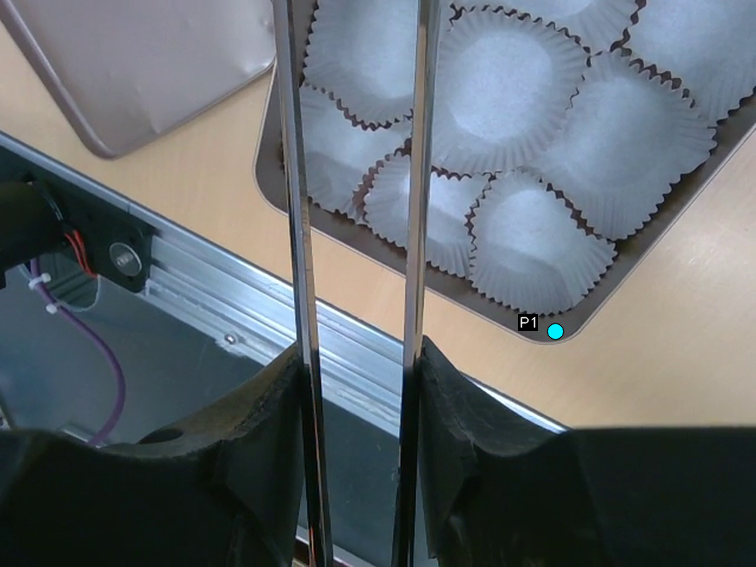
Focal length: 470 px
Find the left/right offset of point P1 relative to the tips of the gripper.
Right by 0.110 meters
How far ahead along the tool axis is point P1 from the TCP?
Roughly 0.076 meters
